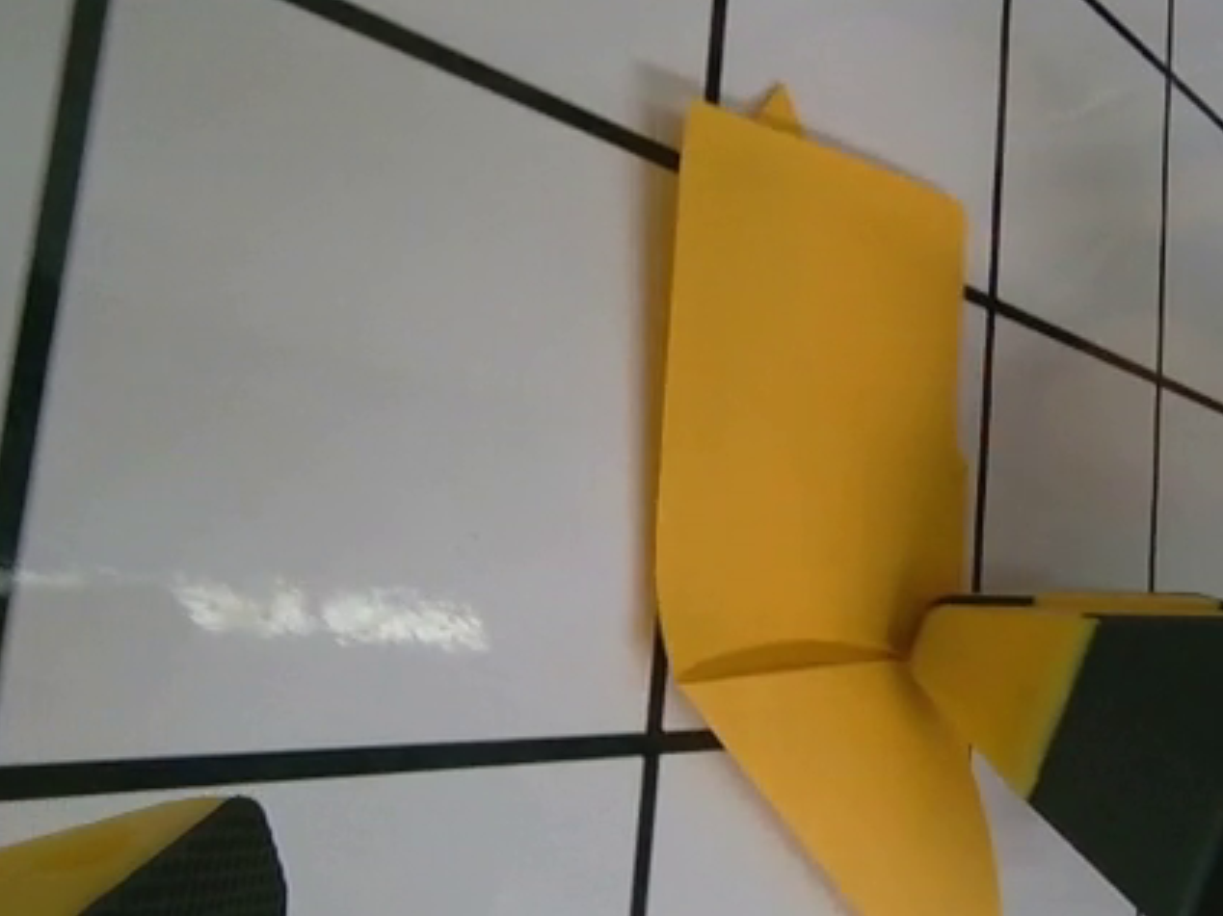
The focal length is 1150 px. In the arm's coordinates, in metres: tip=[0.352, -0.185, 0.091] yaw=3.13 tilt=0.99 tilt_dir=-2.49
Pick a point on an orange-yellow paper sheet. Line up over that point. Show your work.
Orange-yellow paper sheet: at (813, 472)
Going straight down, the gripper lands at: (294, 736)
Error right in the picture ≈ 0.101 m
Error up in the picture ≈ 0.038 m
Picture right, in the arm's axes = (cos(yaw), sin(yaw)) = (cos(3.13), sin(3.13)) = (-1.000, 0.012)
Picture up, in the arm's axes = (-sin(yaw), cos(yaw)) = (-0.012, -1.000)
Move = error right * picture right + error up * picture up = 0.101 * (-1.000, 0.012) + 0.038 * (-0.012, -1.000) = (-0.101, -0.037) m
New position = tip + move = (0.352, -0.185) + (-0.101, -0.037) = (0.251, -0.222) m
Distance to move = sqrt((-0.101)^2 + (-0.037)^2) = 0.108 m
Lined up already (within 0.02 m)? 0.108 >= 0.02, so no
